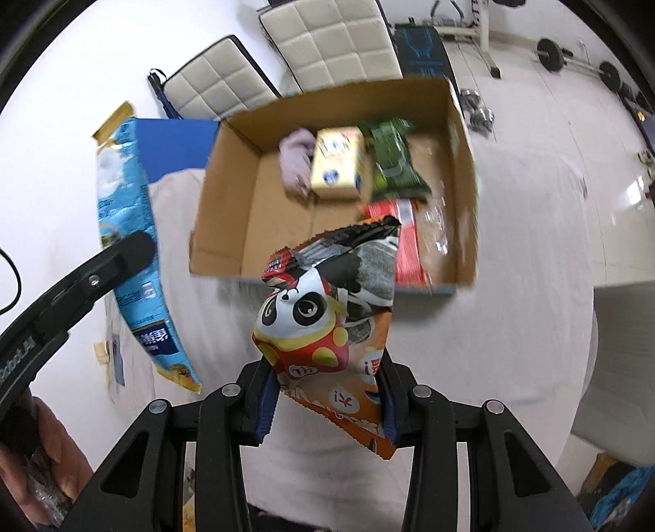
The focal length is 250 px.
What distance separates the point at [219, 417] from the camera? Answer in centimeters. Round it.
about 6 centimeters
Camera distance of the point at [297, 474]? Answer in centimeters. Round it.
about 30 centimeters
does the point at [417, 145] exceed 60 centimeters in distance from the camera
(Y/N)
N
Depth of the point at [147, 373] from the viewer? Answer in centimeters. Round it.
about 45 centimeters
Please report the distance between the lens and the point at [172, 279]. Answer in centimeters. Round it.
about 45 centimeters
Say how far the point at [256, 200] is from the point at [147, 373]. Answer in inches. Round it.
about 19 inches
